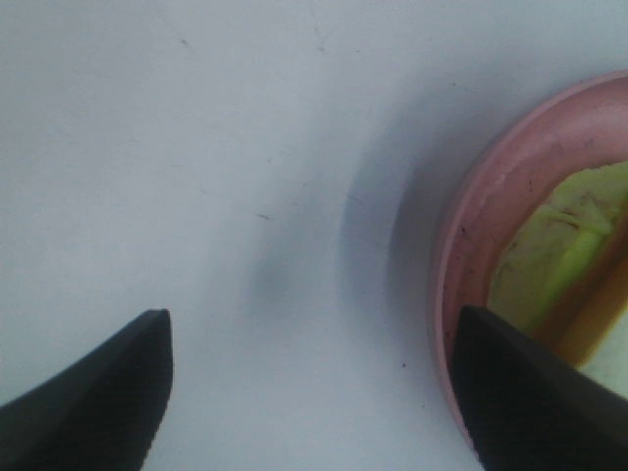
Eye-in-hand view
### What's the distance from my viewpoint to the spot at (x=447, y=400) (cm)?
Roughly 23.1 centimetres.

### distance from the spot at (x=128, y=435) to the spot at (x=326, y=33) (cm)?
Estimated: 18.5 centimetres.

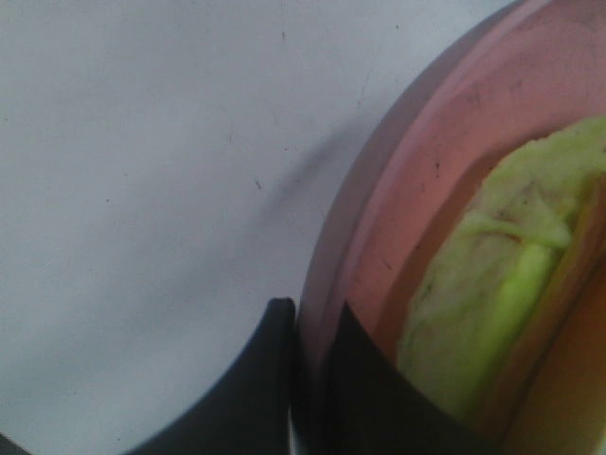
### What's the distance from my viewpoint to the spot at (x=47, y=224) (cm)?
Roughly 21.6 centimetres.

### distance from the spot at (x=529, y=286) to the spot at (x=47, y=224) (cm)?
Estimated: 19.8 centimetres.

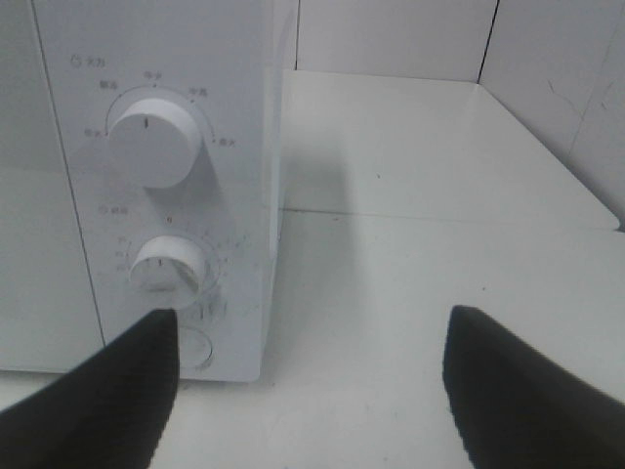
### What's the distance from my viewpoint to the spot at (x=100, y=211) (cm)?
Roughly 24.7 centimetres.

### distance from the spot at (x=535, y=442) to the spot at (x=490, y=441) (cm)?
Estimated: 1.9 centimetres.

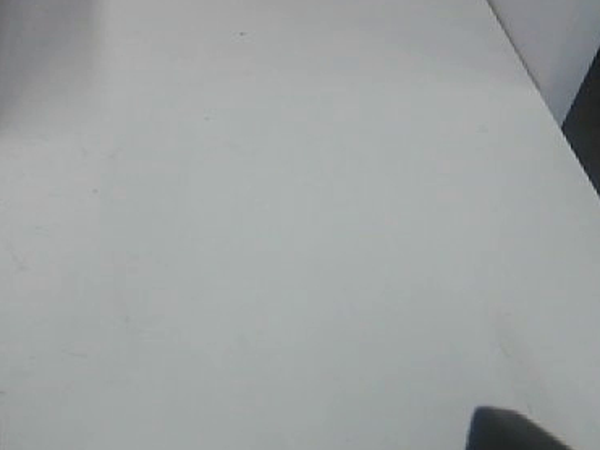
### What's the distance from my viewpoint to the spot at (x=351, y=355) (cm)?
Roughly 42.9 centimetres.

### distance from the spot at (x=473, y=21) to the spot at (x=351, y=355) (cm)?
Estimated: 34.9 centimetres.

